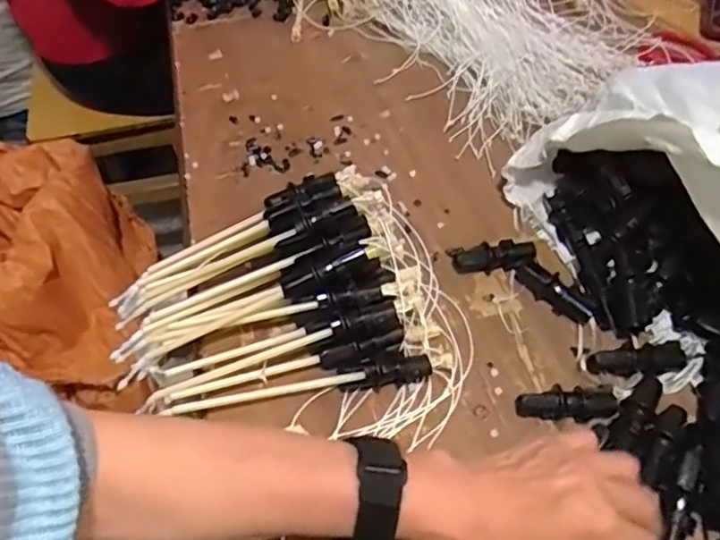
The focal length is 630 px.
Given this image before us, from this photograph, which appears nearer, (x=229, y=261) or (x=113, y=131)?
(x=229, y=261)

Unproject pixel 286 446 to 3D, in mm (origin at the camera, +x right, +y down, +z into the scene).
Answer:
(-38, 91, 323)

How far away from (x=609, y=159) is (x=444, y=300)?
0.175 meters

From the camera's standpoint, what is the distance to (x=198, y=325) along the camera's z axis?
46.9 centimetres

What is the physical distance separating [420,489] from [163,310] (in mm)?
256

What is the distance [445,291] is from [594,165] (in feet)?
0.529

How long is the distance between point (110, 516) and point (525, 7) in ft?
2.182

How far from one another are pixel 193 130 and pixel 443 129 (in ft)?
0.824

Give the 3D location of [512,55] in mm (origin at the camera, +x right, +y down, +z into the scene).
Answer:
(160, -224, 658)

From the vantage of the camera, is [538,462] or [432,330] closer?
[538,462]

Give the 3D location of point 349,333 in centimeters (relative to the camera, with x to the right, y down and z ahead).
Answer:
(-0.8, 4.6, 46.0)

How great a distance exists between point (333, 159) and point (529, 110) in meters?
0.195

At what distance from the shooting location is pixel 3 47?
1.165 metres

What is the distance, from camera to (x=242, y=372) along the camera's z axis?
45.7 cm

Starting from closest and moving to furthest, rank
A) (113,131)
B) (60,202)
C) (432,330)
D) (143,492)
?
(143,492)
(432,330)
(60,202)
(113,131)

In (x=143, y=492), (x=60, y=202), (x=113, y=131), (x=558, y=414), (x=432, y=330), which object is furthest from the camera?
(x=113, y=131)

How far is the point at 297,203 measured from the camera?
516 millimetres

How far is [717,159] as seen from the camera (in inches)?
15.18

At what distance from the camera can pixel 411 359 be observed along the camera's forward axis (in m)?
0.461

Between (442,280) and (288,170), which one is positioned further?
(288,170)

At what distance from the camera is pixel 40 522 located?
0.260 meters

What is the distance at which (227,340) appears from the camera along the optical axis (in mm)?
489

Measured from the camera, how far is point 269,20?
756 mm
